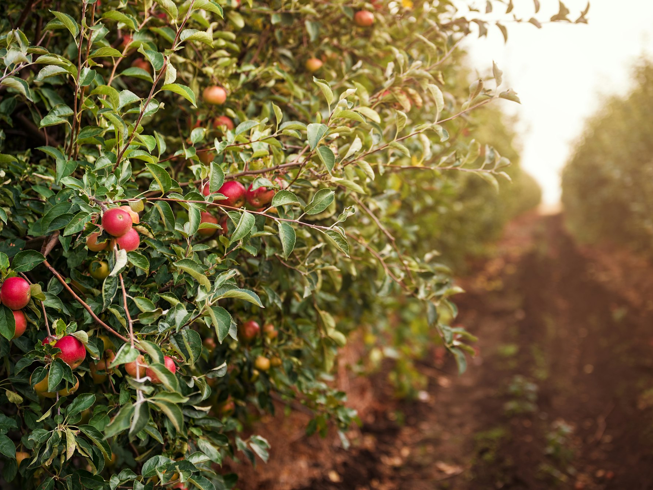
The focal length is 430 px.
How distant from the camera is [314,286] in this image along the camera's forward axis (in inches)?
60.0

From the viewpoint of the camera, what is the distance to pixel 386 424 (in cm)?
396

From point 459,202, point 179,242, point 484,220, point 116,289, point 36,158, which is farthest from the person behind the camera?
point 484,220

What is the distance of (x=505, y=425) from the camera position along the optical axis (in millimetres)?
3707

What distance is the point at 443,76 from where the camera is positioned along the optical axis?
277cm

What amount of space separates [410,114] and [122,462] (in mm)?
2278

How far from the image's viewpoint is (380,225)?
1.65 m

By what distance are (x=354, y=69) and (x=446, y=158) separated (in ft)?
2.21

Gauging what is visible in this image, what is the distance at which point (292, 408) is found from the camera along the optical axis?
2861mm

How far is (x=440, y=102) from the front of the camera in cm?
152

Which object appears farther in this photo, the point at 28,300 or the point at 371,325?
the point at 371,325

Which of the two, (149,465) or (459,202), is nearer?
(149,465)

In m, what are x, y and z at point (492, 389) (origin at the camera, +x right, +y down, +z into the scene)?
(1.68, 1.46, 4.39)

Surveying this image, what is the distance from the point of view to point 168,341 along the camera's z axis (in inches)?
46.8

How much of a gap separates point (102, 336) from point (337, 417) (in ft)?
4.24

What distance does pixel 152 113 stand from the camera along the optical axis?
4.22 ft

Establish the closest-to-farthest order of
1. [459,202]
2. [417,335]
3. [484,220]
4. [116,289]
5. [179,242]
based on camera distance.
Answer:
[116,289], [179,242], [417,335], [459,202], [484,220]

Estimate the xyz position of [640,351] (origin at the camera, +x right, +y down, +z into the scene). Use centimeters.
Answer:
(334, 113, 464)

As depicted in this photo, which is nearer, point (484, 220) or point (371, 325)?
point (371, 325)

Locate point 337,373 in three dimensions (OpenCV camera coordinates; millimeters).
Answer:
(95, 1089, 3647)

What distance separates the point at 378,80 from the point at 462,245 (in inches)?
238

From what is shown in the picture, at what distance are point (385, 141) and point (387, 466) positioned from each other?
2.80 m

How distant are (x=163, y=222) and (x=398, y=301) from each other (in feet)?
9.60
